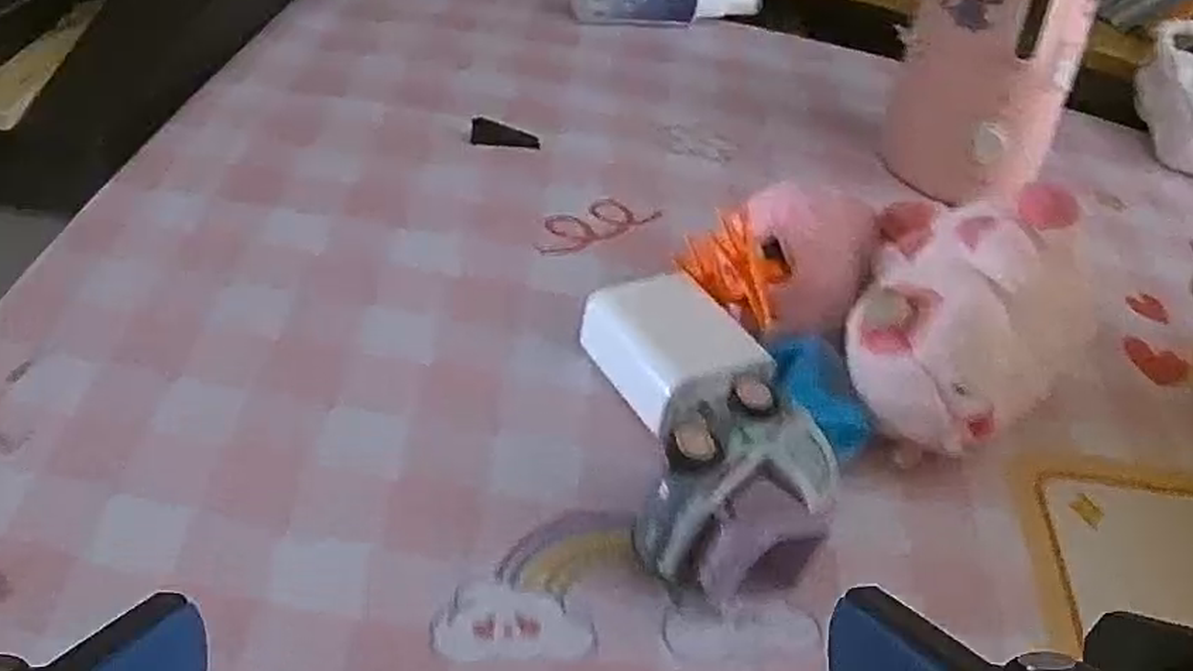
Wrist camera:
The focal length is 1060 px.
Input: With fingers that open to 2.8 cm, is the white block located at (667, 348) narrow enough for the gripper to close around it? Return a boolean.
Output: False
Input: Moving the pink plush pig toward the black wedge: is that a move to the left or to the right in this view?
Output: Left
Input: Which way does the pink plush pig need to move relative to the camera to reach the black wedge, farther or closer?
Output: Farther
Input: Look at the white block located at (667, 348): is the pink plush pig to its left or its right in the photo?
Output: Right
Input: Relative to the black wedge, is the white block located at (667, 348) up or down in the image?
Output: Down
